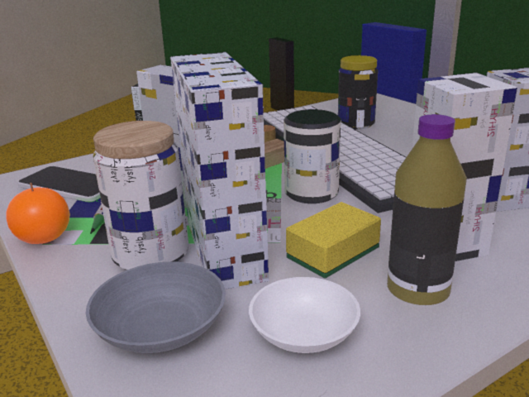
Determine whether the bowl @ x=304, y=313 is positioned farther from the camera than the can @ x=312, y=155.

No

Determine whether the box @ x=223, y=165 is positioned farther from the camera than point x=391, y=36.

No

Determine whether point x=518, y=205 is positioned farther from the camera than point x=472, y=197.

Yes

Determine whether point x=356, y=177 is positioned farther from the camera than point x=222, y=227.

Yes

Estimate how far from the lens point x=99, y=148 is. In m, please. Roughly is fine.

Roughly 0.53 m

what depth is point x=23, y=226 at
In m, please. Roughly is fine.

Roughly 0.61 m

